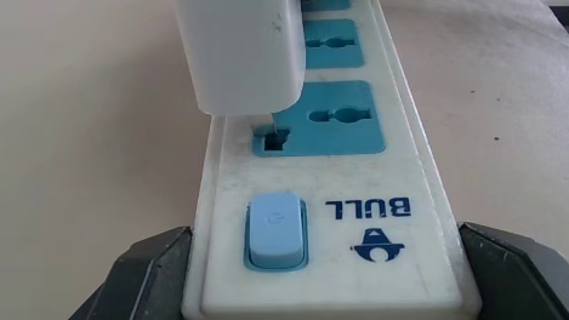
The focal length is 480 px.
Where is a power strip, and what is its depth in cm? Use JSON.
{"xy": [382, 290], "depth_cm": 9.0}
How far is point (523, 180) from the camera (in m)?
0.153
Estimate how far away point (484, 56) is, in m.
0.202
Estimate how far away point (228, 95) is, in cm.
10.4
